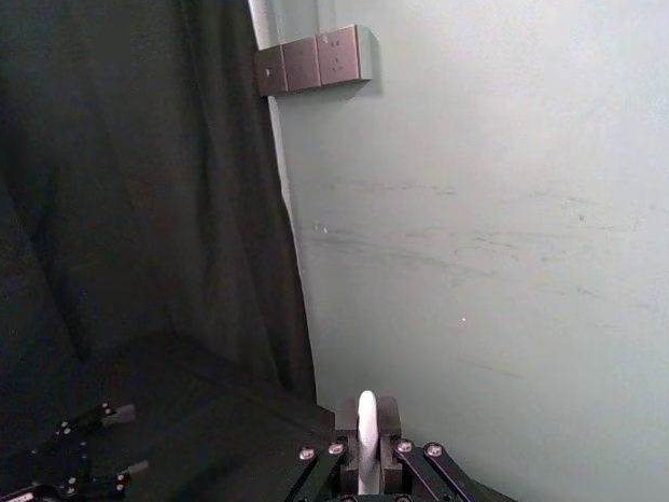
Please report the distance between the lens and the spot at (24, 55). I'd estimate 71.0 centimetres.
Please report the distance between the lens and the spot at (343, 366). I'd estimate 104.8 centimetres.
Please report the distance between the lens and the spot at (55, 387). I'd estimate 78.4 centimetres.
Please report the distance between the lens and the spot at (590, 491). I'd estimate 73.5 centimetres.
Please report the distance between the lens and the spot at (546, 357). I'd estimate 71.3 centimetres.
